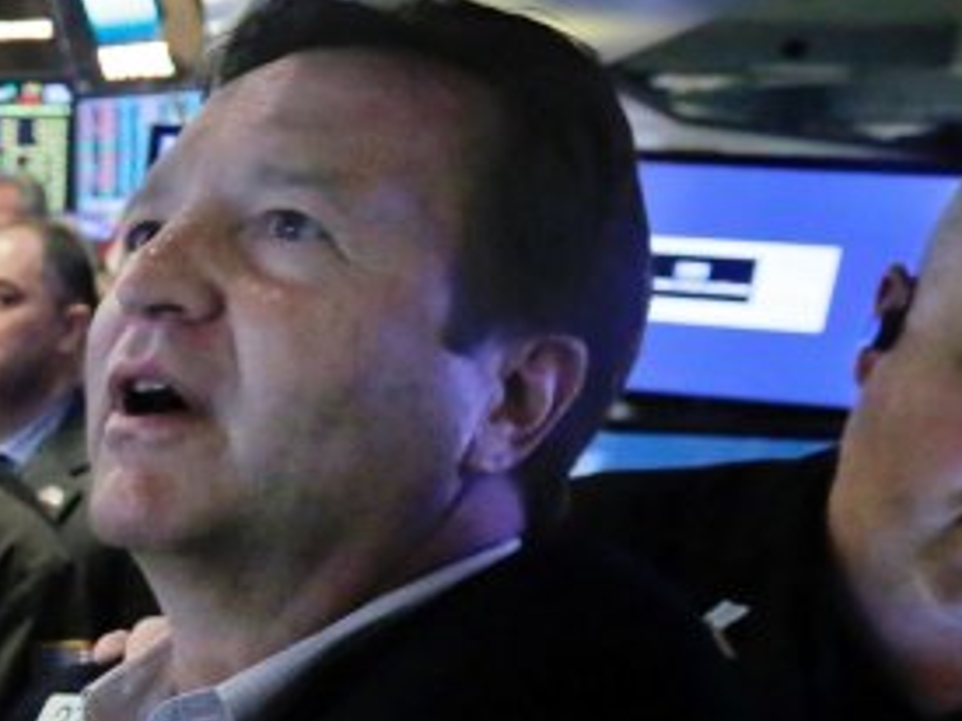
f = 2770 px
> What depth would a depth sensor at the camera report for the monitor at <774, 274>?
Maybe 281 centimeters.
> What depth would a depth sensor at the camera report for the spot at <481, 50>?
Maybe 134 centimeters.
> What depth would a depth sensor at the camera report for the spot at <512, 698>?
Maybe 121 centimeters.
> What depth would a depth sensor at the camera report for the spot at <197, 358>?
Maybe 133 centimeters.
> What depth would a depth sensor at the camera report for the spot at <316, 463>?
Maybe 132 centimeters.
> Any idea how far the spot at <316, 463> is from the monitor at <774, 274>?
It's about 159 centimeters.
